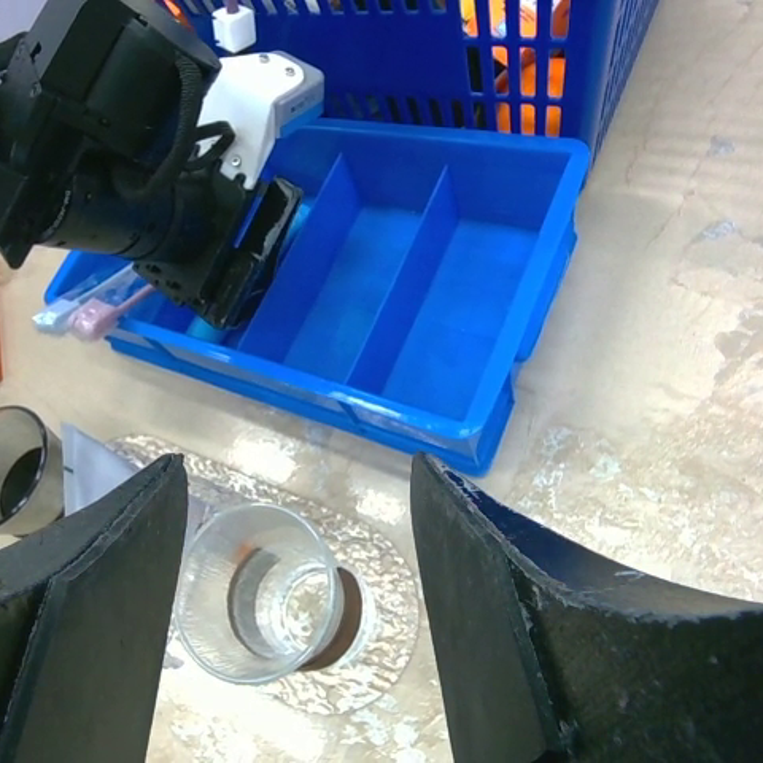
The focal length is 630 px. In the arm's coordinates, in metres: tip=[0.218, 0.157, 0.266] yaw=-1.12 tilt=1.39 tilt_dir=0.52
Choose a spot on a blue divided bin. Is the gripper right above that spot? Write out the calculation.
Blue divided bin: pixel (396, 325)
Where the gripper would land: (458, 622)
Gap right in the picture ≈ -0.014 m
Gap up in the picture ≈ 0.182 m
Picture right, in the arm's axes = (cos(yaw), sin(yaw)) = (cos(-1.12), sin(-1.12)) = (0.436, -0.900)
Picture up, in the arm's axes = (-sin(yaw), cos(yaw)) = (0.900, 0.436)
Move = gap right * picture right + gap up * picture up = -0.014 * (0.436, -0.900) + 0.182 * (0.900, 0.436) = (0.158, 0.092) m
Target = tip + move = (0.218, 0.157) + (0.158, 0.092) = (0.376, 0.249) m
Length of the move = sqrt(0.158^2 + 0.092^2) = 0.183 m
Lined up (within 0.02 m)? 0.183 >= 0.02, so no
